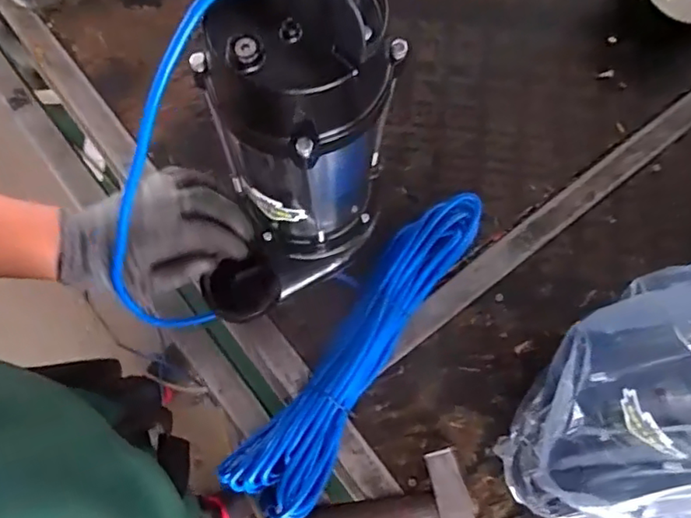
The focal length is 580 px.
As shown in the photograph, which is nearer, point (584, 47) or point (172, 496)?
point (172, 496)

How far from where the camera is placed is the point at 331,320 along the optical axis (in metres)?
0.64

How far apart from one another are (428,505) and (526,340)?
0.690 ft

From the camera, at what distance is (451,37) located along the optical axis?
2.470 feet

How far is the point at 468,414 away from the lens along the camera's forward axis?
2.054 feet

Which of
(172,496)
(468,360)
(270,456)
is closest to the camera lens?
(172,496)

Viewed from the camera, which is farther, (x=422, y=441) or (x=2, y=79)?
(x=2, y=79)

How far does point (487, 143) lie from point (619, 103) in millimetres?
170

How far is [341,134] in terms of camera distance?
0.39 m

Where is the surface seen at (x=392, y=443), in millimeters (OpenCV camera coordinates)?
(50, 198, 612)

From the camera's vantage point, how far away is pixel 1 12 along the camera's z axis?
77.8cm

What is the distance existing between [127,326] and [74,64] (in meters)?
0.80

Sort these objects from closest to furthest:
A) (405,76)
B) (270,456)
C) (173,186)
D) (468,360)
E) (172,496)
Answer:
(172,496) → (173,186) → (270,456) → (468,360) → (405,76)

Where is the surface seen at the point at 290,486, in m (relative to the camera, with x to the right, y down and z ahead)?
(-0.054, 0.223, 0.553)

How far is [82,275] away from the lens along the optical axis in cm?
47.6

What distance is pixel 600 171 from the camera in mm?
709

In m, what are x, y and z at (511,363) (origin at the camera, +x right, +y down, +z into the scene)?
(0.182, 0.117, 0.646)

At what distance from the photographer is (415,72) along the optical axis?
72.6 centimetres

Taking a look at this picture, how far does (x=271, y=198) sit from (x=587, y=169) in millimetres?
411

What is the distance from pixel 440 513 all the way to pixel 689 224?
43.3 centimetres

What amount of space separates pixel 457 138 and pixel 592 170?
0.16m

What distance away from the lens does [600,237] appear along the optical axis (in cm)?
68.6

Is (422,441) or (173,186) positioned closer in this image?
(173,186)
